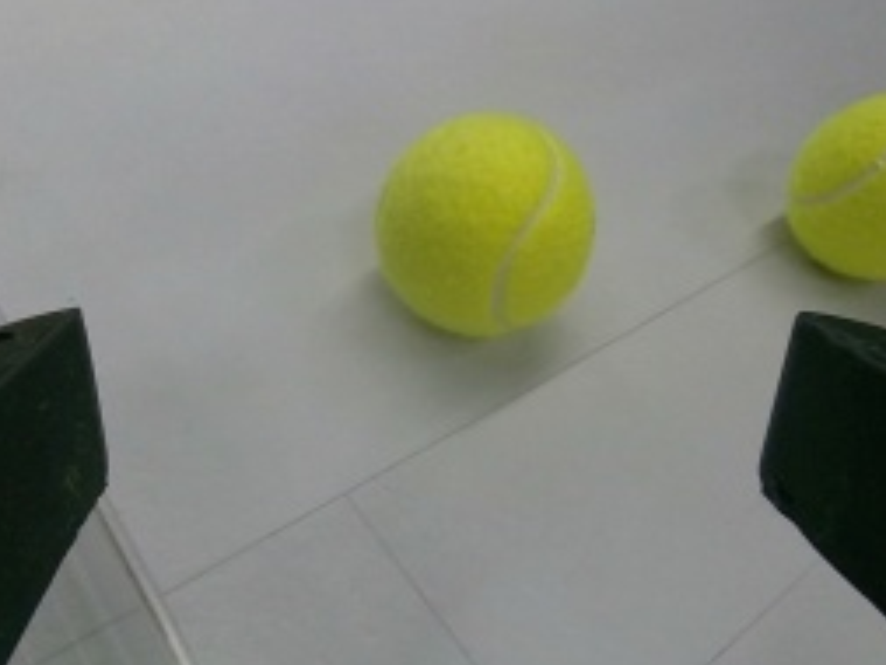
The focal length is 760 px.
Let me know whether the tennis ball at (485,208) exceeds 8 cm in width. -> no
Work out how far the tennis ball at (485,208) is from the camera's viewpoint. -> 20.2 cm
